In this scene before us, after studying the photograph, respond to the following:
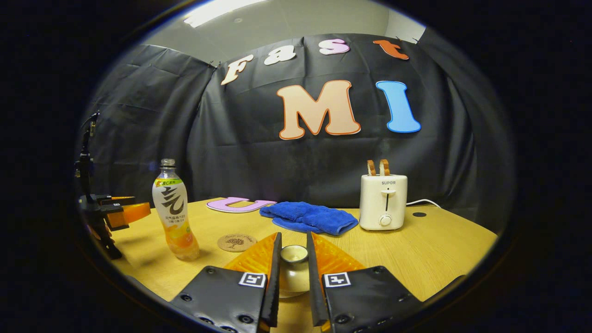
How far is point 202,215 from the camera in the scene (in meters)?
0.497

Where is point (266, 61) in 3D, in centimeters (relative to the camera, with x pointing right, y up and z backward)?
(-20.6, 85.0, -75.1)

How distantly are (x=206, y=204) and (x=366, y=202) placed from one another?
0.732 m

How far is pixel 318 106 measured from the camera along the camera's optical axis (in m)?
0.623

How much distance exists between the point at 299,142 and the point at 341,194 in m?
0.339

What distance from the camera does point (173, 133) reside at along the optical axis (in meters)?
0.734

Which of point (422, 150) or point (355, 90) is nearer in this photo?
point (422, 150)

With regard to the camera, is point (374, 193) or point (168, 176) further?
point (374, 193)

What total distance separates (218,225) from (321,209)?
353 millimetres

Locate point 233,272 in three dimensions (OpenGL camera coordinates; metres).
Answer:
(-0.037, -0.069, -0.063)

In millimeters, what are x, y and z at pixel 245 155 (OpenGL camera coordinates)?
(-295, 96, -832)

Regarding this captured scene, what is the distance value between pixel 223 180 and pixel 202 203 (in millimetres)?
248

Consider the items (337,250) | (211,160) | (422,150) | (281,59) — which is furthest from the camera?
(211,160)

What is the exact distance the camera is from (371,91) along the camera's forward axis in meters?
0.535

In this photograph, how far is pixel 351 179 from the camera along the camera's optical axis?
0.621 m

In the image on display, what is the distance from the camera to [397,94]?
484 mm

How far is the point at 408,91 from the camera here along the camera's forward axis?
456 millimetres

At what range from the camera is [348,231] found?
1.240 feet

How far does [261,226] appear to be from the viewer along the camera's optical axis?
435mm

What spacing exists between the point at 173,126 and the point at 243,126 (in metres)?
0.541

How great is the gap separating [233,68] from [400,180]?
4.574 feet

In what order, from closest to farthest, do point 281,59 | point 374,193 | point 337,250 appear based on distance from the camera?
1. point 337,250
2. point 374,193
3. point 281,59

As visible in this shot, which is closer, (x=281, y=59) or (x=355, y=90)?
(x=355, y=90)
